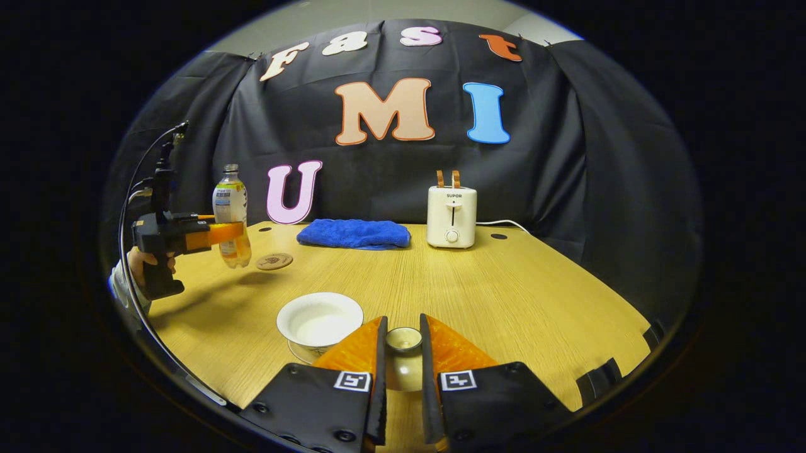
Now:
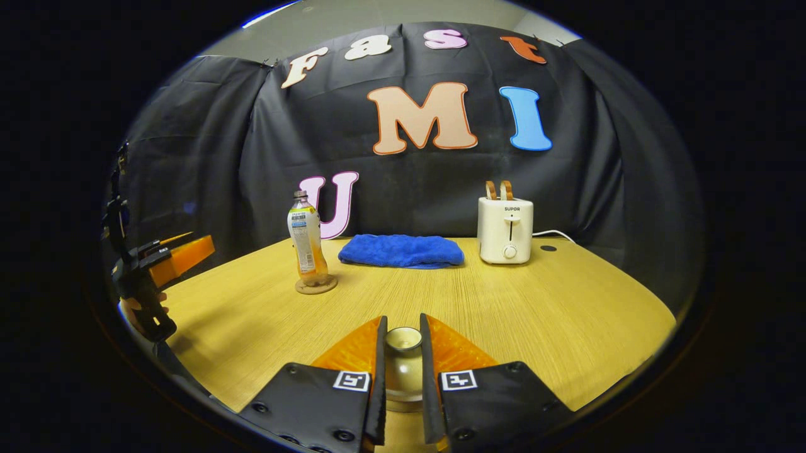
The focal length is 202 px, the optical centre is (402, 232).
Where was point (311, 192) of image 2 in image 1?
[276, 179]
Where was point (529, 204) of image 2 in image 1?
[472, 192]
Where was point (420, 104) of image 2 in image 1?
[383, 98]
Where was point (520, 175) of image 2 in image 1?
[476, 167]
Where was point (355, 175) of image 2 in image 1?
[319, 164]
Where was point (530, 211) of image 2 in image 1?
[473, 199]
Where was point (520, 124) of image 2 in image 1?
[479, 119]
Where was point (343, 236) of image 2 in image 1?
[305, 221]
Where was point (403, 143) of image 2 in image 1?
[363, 135]
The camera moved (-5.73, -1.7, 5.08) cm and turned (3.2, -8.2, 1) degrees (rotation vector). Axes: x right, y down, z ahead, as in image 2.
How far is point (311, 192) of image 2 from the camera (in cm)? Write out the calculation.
In image 1: (276, 179)
Lens distortion: too large to triangulate
Estimated depth ≈ 81.9 cm
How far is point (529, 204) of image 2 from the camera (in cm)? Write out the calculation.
In image 1: (472, 192)
Lens distortion: too large to triangulate
Estimated depth ≈ 41.3 cm
